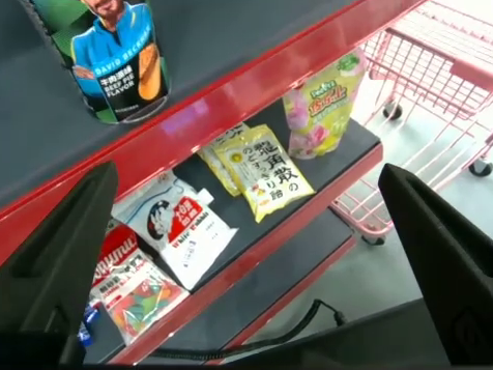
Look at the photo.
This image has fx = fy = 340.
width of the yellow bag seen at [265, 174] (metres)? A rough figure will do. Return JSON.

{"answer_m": 0.12}

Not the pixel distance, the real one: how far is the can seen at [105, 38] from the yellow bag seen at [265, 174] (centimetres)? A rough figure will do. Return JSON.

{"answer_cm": 52}

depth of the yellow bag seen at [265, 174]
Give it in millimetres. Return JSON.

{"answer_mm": 682}

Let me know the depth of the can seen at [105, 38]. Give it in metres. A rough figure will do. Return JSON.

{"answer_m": 0.19}

